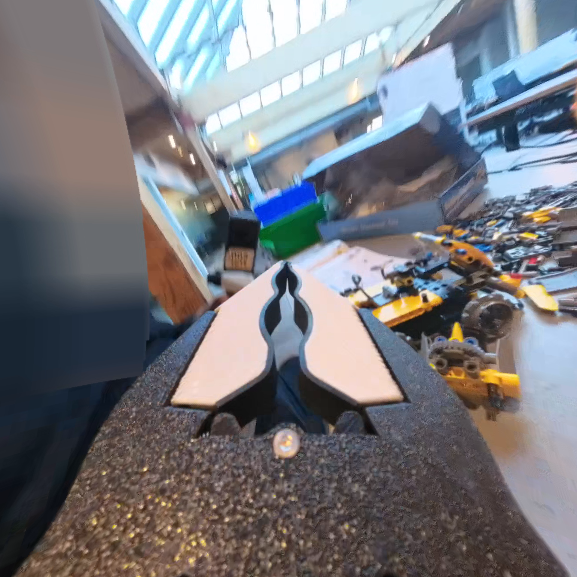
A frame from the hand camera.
What's the difference between how far the spot at (455, 283) is and how far the spot at (7, 524) is from the camera? I need it in m. Tell me briefly.
My estimate is 0.107 meters.
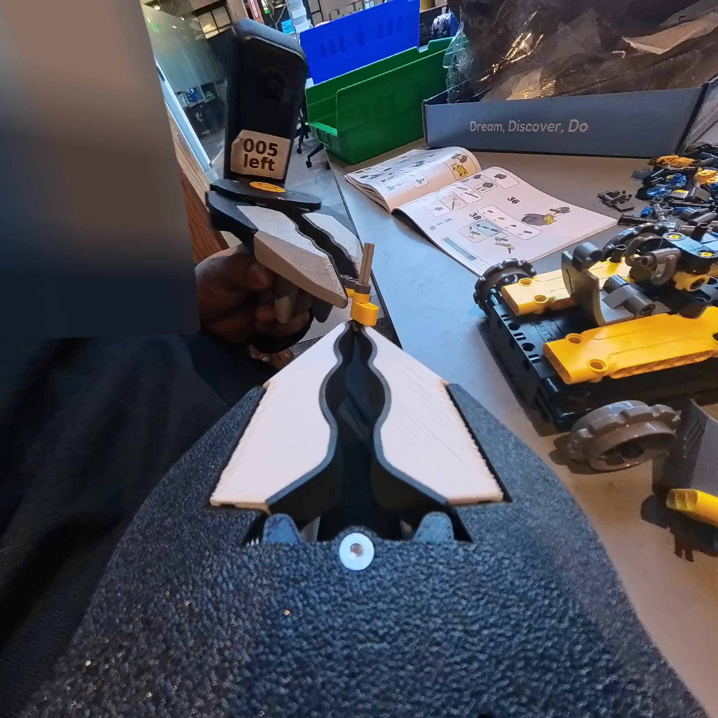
What's the difference between how far the spot at (416, 2) is and how far the spot at (479, 429) is from the camera? I need it in m. Tell me briefly.
My estimate is 0.580 meters.
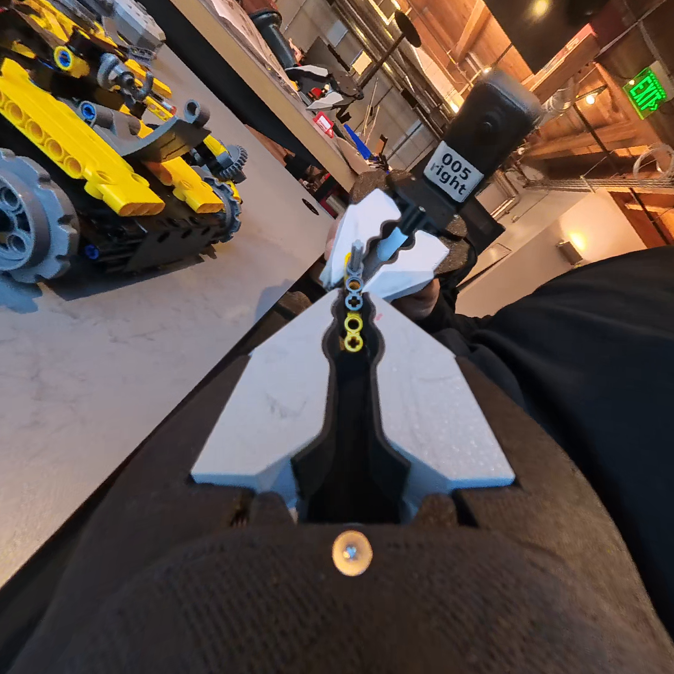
What's the difference between how far the spot at (568, 137) is and how far the spot at (275, 281) is from the camera? I need it in m. Tell me briefly.
My estimate is 4.156 meters.
